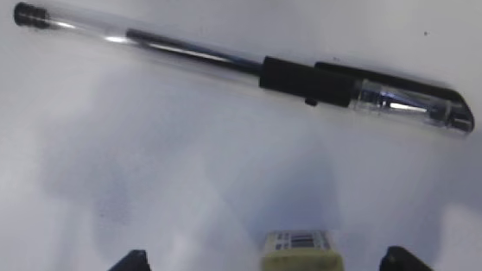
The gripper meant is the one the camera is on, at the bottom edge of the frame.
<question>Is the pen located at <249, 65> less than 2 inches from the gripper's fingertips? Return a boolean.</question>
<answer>false</answer>
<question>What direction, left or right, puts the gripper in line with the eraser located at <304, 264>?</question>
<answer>right</answer>
